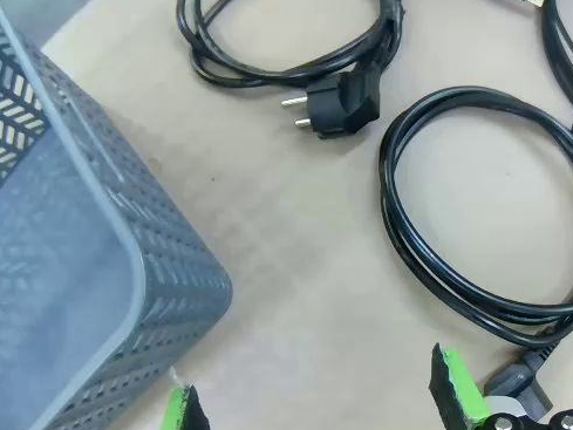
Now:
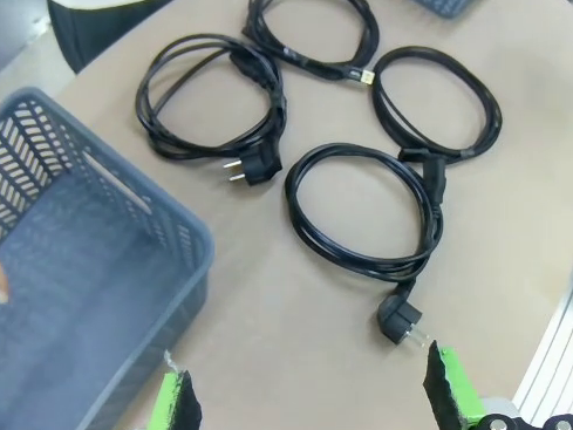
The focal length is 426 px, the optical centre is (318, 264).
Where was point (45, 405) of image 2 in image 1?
[23, 393]
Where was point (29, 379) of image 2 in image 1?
[11, 357]
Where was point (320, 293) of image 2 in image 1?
[405, 333]
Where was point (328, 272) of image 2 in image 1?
[424, 300]
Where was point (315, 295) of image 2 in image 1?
[397, 335]
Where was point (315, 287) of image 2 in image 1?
[400, 322]
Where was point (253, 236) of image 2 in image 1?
[318, 220]
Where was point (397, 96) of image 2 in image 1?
out of view
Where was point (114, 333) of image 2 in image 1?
[103, 328]
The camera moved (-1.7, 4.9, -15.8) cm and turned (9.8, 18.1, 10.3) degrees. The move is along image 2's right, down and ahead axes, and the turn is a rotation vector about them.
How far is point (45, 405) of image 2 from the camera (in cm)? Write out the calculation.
Match in image 1: (23, 393)
Lens distortion: too large to triangulate
Depth ≈ 31.4 cm
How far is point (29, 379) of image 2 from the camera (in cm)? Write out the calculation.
Match in image 1: (11, 357)
Lens distortion: too large to triangulate
Depth ≈ 31.6 cm
